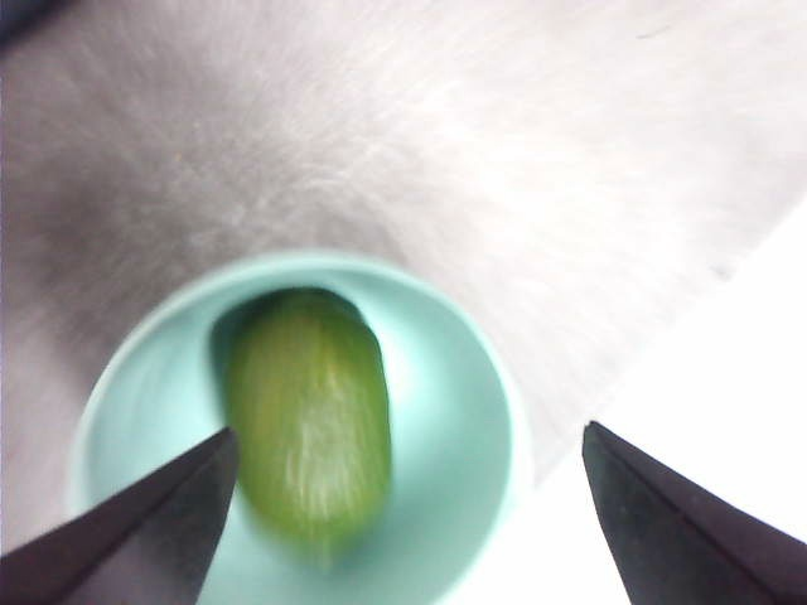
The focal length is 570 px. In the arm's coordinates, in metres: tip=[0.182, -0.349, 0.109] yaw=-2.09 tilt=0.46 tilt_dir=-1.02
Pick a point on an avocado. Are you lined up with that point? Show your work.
Avocado: at (309, 436)
Spot straight below the gripper: (381, 411)
Gap right in the picture ≈ -0.021 m
Gap up in the picture ≈ -0.005 m
Picture right, in the arm's axes = (cos(yaw), sin(yaw)) = (cos(-2.09), sin(-2.09)) = (-0.496, -0.868)
Picture up, in the arm's axes = (-sin(yaw), cos(yaw)) = (0.868, -0.496)
Move = gap right · picture right + gap up · picture up = -0.021 · (-0.496, -0.868) + (-0.005) · (0.868, -0.496) = (0.006, 0.021) m
Goal = tip + move = (0.182, -0.349) + (0.006, 0.021) = (0.188, -0.328) m
Distance to move = √(0.006² + 0.021²) = 0.022 m
Lined up (within 0.02 m)? 0.022 ≥ 0.02, so no
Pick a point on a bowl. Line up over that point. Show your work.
Bowl: at (467, 416)
Spot straight below the gripper: (381, 411)
Gap right in the picture ≈ 0.031 m
Gap up in the picture ≈ -0.005 m
Picture right, in the arm's axes = (cos(yaw), sin(yaw)) = (cos(-2.09), sin(-2.09)) = (-0.496, -0.868)
Picture up, in the arm's axes = (-sin(yaw), cos(yaw)) = (0.868, -0.496)
Move = gap right · picture right + gap up · picture up = 0.031 · (-0.496, -0.868) + (-0.005) · (0.868, -0.496) = (-0.020, -0.024) m
Goal = tip + move = (0.182, -0.349) + (-0.020, -0.024) = (0.162, -0.373) m
Distance to move = √((-0.020)² + (-0.024)²) = 0.031 m
Lined up before the move (within 0.02 m)? 0.031 ≥ 0.02, so no
